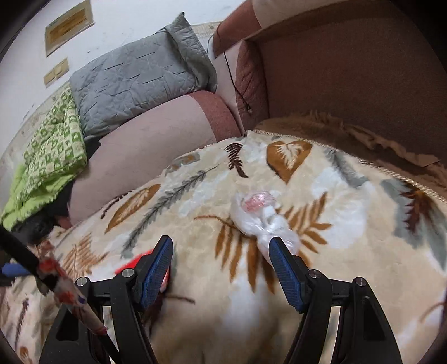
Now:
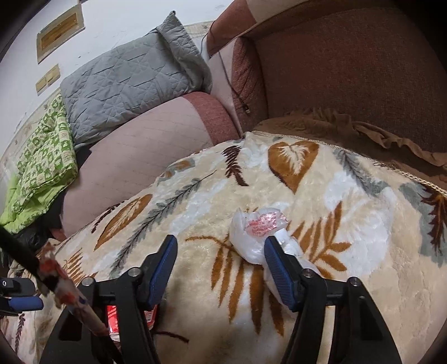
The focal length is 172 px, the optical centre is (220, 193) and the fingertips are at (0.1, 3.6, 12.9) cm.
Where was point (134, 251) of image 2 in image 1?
[145, 231]
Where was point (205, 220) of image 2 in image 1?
[210, 203]
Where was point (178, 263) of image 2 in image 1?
[187, 236]
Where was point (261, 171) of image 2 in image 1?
[259, 165]
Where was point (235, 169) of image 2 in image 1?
[236, 163]
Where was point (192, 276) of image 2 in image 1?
[198, 247]
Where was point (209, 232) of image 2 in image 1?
[214, 212]
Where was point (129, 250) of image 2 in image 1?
[140, 231]
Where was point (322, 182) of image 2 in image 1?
[311, 175]
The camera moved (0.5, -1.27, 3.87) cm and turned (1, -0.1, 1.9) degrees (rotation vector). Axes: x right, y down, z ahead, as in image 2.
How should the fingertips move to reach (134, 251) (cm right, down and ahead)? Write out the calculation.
In image 1: (145, 231)
Lens distortion: too large to triangulate
Depth by eye ~ 22.0 cm
Right of the camera ~ -12.6 cm
Down from the camera ~ 8.4 cm
Offset = (right, down, depth) - fingertips = (-12.6, 8.4, 22.0) - (0.1, 3.6, 12.9) = (-12.7, 4.8, 9.1) cm
Between the fingers? no
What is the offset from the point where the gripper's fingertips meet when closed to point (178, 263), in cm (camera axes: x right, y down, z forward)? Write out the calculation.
In image 1: (187, 236)
Lens distortion: too large to triangulate
Depth by eye ~ 16.5 cm
Right of the camera ~ -4.4 cm
Down from the camera ~ 7.2 cm
Offset = (right, down, depth) - fingertips = (-4.4, 7.2, 16.5) - (0.1, 3.6, 12.9) = (-4.5, 3.6, 3.6) cm
Between the fingers? no
